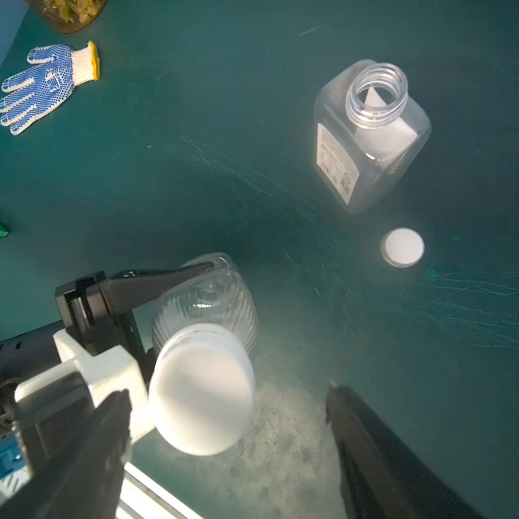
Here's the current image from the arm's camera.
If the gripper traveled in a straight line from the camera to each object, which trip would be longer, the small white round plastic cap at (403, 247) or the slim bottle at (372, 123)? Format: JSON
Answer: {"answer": "the small white round plastic cap"}
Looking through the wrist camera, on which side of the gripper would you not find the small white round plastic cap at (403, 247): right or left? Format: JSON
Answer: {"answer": "left"}
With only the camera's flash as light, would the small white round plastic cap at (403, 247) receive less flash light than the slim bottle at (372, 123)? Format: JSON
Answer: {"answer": "yes"}
